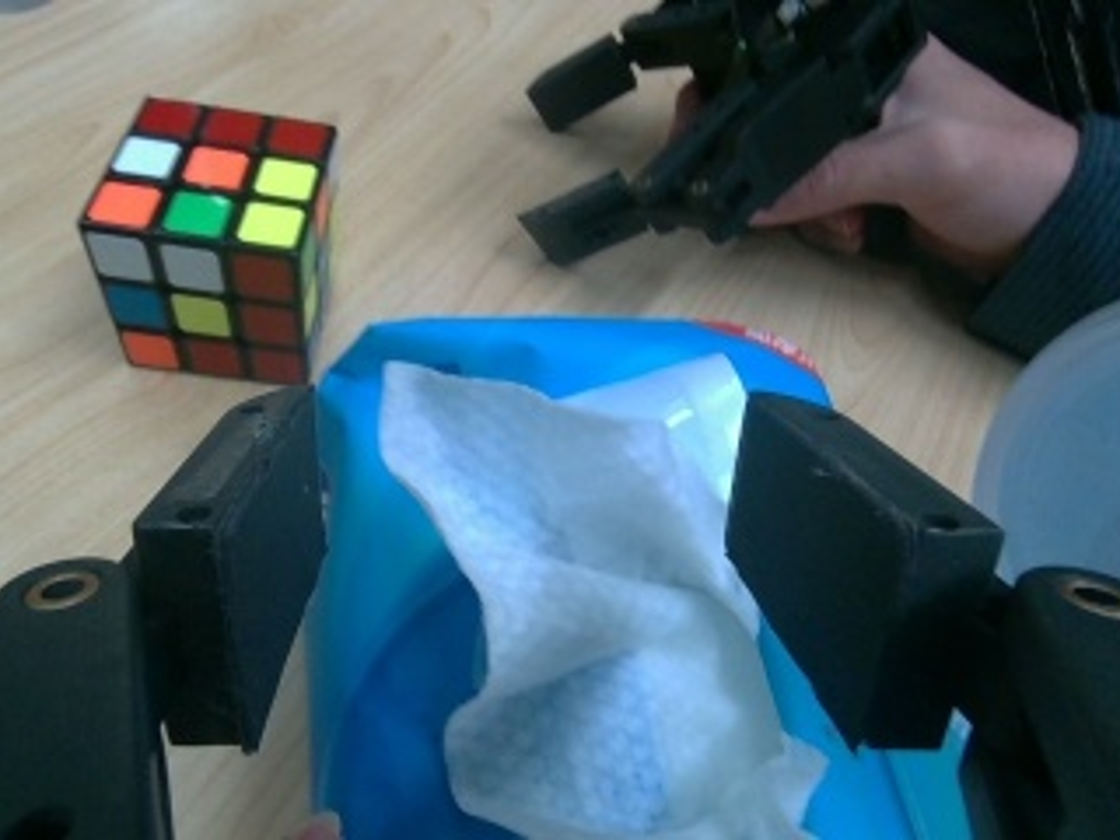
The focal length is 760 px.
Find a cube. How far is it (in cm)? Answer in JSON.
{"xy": [215, 239], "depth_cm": 18.8}
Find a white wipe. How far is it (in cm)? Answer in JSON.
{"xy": [593, 579], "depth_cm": 12.4}
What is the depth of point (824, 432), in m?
0.09
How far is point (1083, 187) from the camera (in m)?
0.24
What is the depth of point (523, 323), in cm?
16.3
